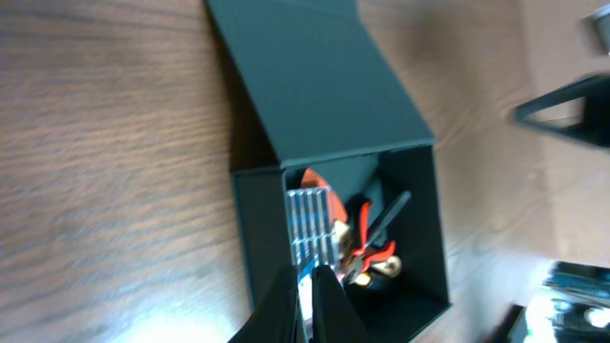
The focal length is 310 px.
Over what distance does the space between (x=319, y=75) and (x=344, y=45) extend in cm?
7.4

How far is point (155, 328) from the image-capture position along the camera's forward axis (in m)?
0.227

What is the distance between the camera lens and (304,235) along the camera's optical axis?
0.282 meters

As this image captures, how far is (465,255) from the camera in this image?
0.523 metres

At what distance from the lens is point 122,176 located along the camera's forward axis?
0.719 ft

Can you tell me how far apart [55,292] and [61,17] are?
178 millimetres

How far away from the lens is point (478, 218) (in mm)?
561

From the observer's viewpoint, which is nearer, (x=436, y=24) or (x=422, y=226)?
(x=422, y=226)

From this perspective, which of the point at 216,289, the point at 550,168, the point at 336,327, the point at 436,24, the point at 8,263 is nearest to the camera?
the point at 336,327

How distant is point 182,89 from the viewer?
0.248m

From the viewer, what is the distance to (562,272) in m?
0.860

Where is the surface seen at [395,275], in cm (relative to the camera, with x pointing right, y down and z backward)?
(10.6, 12.6, -37.3)

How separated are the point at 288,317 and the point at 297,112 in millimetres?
188

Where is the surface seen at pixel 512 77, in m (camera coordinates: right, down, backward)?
(0.471, -0.217, -0.706)

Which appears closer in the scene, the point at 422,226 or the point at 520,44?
the point at 422,226

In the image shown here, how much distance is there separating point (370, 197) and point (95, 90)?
0.947 ft

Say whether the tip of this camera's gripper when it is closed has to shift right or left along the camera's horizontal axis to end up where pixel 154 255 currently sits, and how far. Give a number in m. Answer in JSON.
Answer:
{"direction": "left", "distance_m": 0.113}

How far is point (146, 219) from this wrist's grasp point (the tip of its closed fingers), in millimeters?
177

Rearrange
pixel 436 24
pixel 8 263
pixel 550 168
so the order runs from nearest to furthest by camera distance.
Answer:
pixel 8 263 → pixel 436 24 → pixel 550 168

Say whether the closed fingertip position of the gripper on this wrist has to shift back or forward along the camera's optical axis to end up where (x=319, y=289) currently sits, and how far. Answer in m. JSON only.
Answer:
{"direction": "back", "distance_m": 0.021}

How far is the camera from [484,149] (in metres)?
0.592

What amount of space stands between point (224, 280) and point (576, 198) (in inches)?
37.12

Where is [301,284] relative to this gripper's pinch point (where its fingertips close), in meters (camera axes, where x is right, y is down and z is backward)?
(-0.004, 0.066, -0.178)

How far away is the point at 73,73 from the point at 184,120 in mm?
76

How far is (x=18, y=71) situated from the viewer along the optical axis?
18.8 centimetres

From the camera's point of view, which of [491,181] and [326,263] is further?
[491,181]

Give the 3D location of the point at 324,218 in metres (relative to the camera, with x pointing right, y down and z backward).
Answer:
(0.016, 0.045, -0.297)
